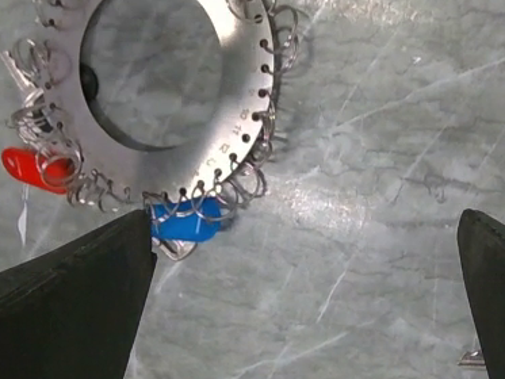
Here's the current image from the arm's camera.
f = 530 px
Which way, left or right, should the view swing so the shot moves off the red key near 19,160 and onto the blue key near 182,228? Right
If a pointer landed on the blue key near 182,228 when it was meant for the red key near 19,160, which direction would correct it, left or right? Left
